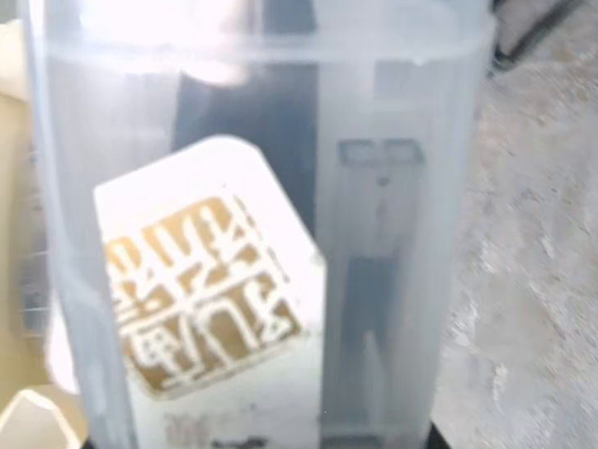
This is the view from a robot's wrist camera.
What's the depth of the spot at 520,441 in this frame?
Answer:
405 mm
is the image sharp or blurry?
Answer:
It's blurry, with soft edges and a bright glare near the top.
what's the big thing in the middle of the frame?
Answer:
It looks like a clear, see-through plastic container or sleeve with a printed white piece showing.
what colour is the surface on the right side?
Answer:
It's a mottled grey-beige.
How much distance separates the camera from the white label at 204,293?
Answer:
66 mm
